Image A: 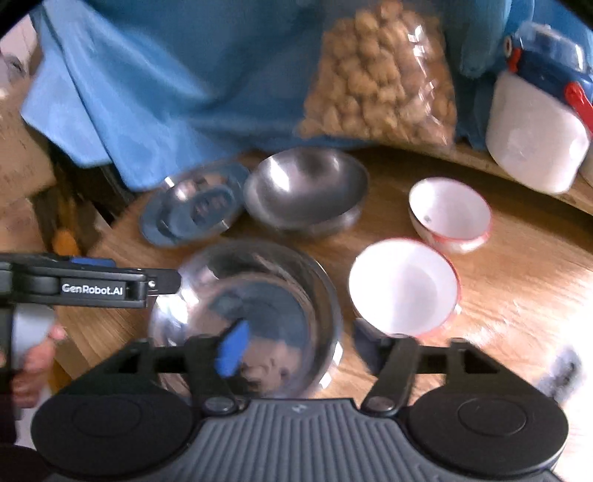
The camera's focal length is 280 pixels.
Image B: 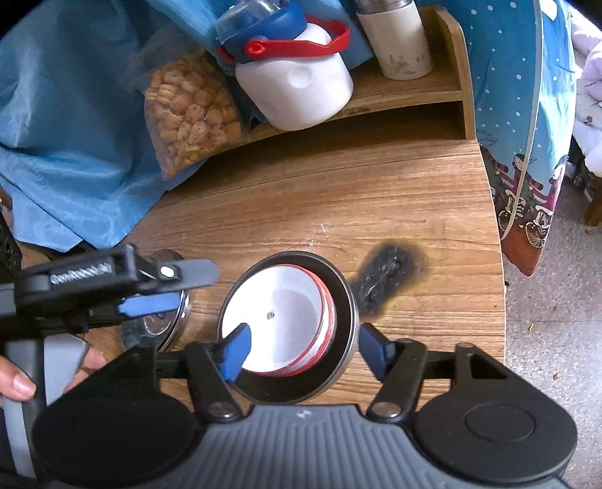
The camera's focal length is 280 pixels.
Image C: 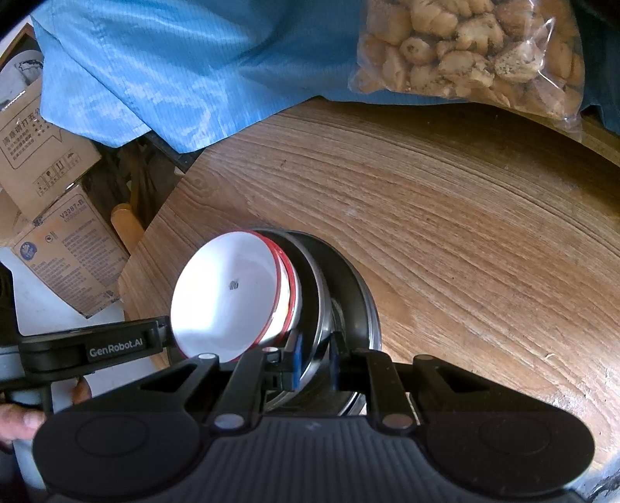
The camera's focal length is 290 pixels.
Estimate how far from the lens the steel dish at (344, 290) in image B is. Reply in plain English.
The depth is 19.6 cm.
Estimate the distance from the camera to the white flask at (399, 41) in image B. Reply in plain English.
About 20.7 cm.
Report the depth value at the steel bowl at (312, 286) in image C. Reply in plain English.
The camera is 14.5 cm from the steel bowl at (312, 286) in image C.
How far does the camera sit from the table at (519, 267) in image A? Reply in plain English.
The depth is 21.7 cm.
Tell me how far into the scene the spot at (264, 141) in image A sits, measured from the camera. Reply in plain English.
35.4 cm from the camera.
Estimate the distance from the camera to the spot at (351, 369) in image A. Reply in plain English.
Estimated at 19.8 cm.
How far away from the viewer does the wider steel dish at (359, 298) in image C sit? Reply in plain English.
Its depth is about 15.6 cm.
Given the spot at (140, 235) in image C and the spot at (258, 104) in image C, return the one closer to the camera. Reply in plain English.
The spot at (258, 104) in image C, it seems.
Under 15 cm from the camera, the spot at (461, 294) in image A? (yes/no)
No
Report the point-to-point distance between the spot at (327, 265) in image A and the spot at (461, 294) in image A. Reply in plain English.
I get 13.0 cm.
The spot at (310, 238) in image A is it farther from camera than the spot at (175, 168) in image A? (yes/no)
No
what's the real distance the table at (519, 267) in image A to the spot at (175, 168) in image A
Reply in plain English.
About 49.2 cm apart.
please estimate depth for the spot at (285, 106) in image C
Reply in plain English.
I'd say 33.1 cm.
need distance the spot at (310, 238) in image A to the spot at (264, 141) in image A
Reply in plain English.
Just about 18.6 cm.
